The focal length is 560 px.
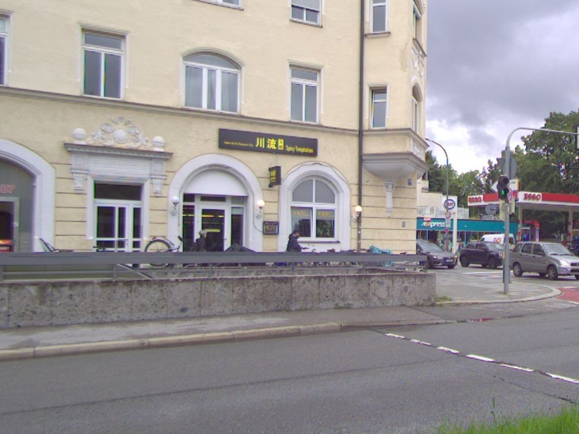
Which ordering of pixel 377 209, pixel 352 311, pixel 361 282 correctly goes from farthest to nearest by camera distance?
pixel 377 209
pixel 361 282
pixel 352 311

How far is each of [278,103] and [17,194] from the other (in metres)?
8.35

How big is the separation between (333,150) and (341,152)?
0.30m

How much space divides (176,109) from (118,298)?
32.6 feet

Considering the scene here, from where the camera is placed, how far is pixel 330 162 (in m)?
20.9

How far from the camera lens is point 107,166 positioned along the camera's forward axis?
1840 centimetres

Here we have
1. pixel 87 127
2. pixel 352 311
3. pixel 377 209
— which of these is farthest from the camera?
pixel 377 209

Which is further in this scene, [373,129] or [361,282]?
[373,129]

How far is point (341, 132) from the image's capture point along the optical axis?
21096 mm

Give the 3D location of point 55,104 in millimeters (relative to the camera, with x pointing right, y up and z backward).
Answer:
(-6620, 3098, -17965)

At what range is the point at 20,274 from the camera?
10.2 m

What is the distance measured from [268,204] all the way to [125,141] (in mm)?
4837

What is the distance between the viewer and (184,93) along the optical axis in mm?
19966

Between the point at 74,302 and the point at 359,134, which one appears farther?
the point at 359,134

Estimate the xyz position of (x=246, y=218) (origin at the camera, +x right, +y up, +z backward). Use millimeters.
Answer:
(-1395, -57, -19888)

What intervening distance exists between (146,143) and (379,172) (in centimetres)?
826

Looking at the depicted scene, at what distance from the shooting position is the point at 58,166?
17935mm

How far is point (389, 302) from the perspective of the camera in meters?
12.0

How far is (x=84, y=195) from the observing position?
18191 millimetres

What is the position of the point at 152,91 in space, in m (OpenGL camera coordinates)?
(-4.15, 3.78, -18.88)

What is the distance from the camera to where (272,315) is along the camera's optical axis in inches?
410

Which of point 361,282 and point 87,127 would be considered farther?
point 87,127

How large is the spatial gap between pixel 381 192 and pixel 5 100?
12206 mm
